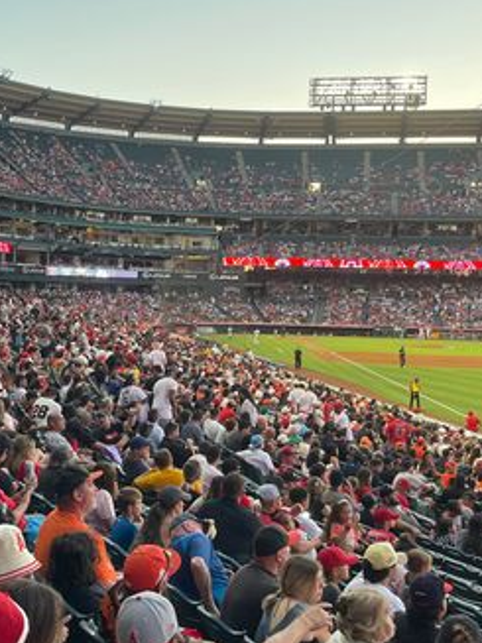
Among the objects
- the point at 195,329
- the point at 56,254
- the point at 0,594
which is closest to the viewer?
the point at 0,594

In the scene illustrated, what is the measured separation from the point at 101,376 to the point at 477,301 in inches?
2538

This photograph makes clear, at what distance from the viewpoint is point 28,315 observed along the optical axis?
37.7 m

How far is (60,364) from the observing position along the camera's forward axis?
21041mm

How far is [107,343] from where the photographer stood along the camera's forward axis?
1237 inches

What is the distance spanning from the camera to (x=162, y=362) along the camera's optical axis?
2493cm

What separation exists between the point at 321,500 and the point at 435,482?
5.38 meters

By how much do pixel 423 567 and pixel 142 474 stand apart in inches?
159

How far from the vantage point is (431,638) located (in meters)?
6.13

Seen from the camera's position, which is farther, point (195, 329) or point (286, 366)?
point (195, 329)

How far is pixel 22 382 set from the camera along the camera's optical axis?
56.4 ft

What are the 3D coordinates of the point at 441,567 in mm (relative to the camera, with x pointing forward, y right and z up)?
(10703, 2480, -3060)

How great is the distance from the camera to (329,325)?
7262 cm

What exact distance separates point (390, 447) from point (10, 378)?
28.3 ft

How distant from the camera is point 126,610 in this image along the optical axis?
3.27 metres

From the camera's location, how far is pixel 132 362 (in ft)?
83.0

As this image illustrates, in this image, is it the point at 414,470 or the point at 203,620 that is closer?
the point at 203,620

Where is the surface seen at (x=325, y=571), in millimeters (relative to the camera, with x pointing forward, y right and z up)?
(7914, 778, -2324)

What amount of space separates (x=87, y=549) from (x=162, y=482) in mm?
4375

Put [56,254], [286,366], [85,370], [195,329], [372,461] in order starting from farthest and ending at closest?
[56,254] > [195,329] > [286,366] > [85,370] > [372,461]

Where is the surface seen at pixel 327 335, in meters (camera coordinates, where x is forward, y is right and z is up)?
(69.19, 6.94, -1.13)

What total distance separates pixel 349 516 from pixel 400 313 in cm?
6945

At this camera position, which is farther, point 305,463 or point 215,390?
point 215,390
